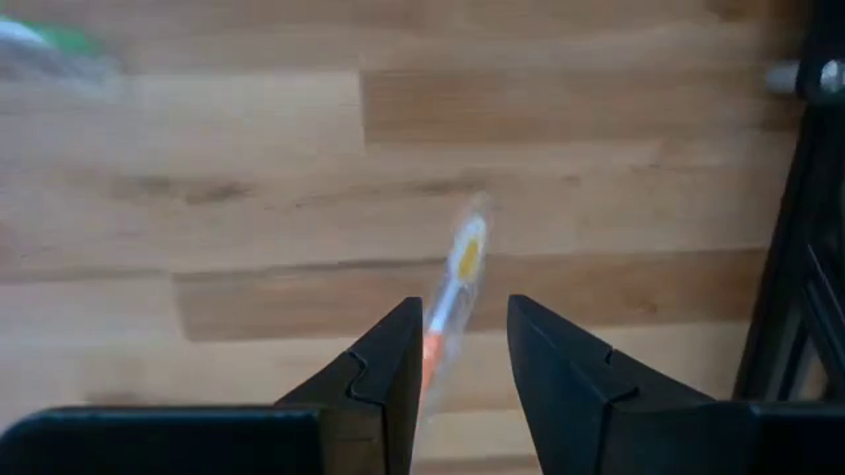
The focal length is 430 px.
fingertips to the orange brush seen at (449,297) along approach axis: 96mm
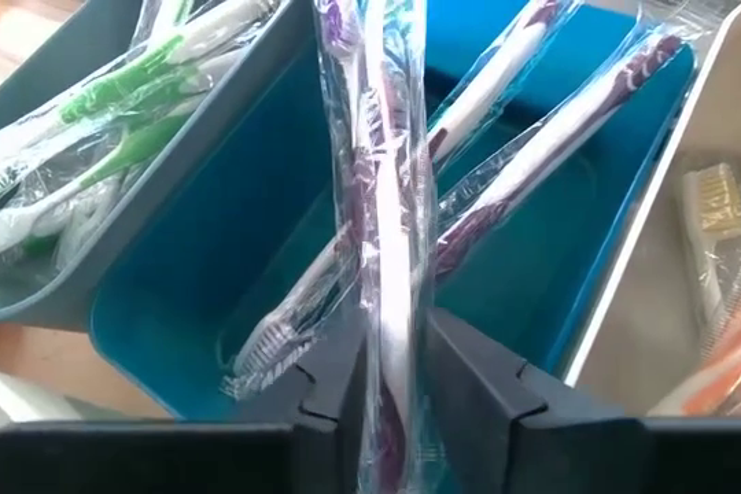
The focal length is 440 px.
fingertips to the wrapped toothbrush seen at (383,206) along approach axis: 17mm
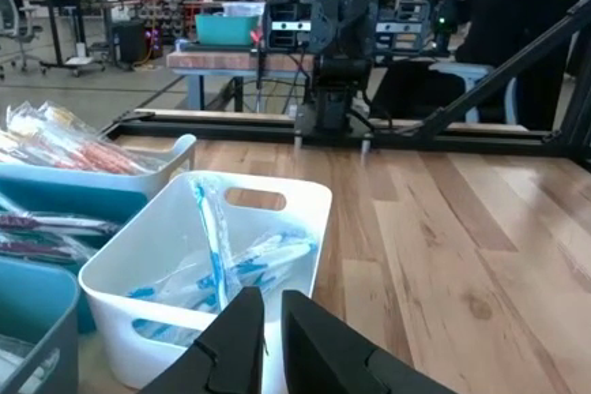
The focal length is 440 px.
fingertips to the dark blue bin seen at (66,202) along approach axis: 314mm
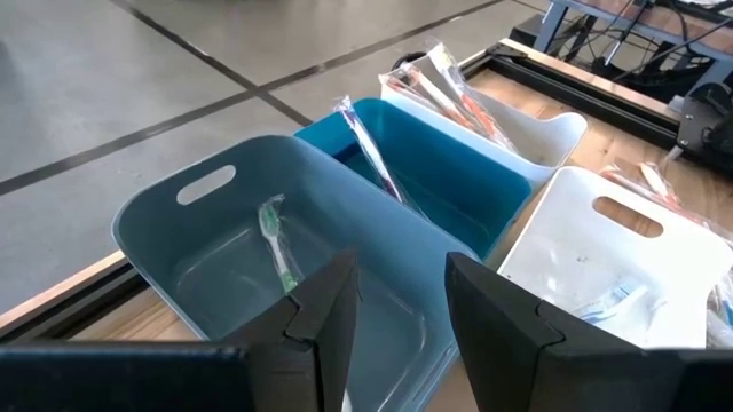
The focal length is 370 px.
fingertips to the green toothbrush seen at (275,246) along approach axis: 170mm
